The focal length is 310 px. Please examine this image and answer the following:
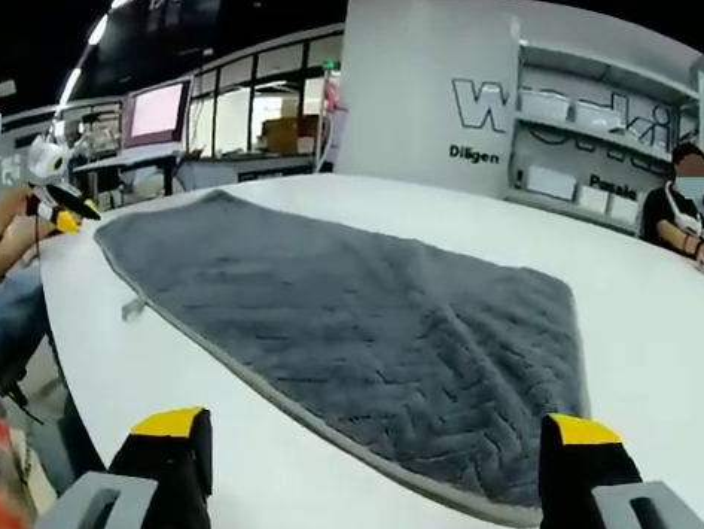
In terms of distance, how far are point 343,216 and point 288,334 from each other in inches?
15.68

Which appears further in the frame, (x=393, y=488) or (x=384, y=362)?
(x=384, y=362)

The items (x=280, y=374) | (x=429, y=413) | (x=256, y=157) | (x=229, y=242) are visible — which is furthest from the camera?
(x=256, y=157)

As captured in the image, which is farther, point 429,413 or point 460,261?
point 460,261

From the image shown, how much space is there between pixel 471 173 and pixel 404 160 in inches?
24.97

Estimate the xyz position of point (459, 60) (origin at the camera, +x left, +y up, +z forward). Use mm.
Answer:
(-931, 1851, 2286)

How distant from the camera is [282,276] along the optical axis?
322 millimetres

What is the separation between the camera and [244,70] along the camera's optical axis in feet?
13.633

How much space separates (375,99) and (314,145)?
0.831m

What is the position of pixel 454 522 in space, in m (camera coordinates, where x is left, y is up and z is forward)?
(-0.044, -0.114, 0.099)

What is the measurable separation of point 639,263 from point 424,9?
116.02 inches

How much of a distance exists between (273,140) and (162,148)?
2909 millimetres

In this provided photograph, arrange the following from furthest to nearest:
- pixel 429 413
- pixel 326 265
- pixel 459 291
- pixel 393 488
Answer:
pixel 326 265 → pixel 459 291 → pixel 429 413 → pixel 393 488

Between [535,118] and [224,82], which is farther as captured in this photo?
[224,82]

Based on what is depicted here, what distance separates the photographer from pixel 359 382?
0.607 feet

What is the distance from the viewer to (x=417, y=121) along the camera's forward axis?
264.4cm

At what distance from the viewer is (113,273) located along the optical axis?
12.37 inches

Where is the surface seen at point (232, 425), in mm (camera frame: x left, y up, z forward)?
(67, -88, 149)

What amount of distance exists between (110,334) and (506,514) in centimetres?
30.4

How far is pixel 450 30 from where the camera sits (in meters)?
2.200

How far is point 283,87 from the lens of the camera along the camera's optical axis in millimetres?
3902

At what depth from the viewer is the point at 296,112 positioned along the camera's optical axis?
152.53 inches

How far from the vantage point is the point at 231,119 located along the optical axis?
4548 millimetres
